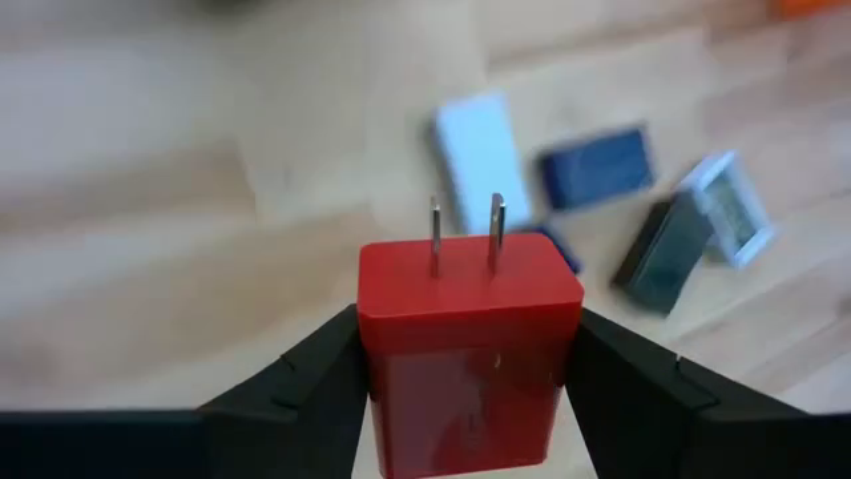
Going left to right through the image, is the blue block located at (599, 168) the first of the red plug block located at (471, 300) and the blue block located at (599, 168) you would count?
Answer:
no
If this scene were split into depth-ordered layers for compositing, would the layer for the blue block located at (599, 168) sit above the layer for the red plug block located at (471, 300)?
Answer:
no
Suppose the lens faces south horizontally: is the blue block located at (599, 168) more to the east or west of the image centre?
Answer:
west
A graduated filter darkens the photo progressively toward its bottom edge. Which of the red plug block located at (471, 300) or the blue block located at (599, 168) gets darkened more?
Answer:
the red plug block
At a constant speed, which of the red plug block located at (471, 300) or the blue block located at (599, 168) would the camera reach later if heading straight for it?
Answer:
the blue block
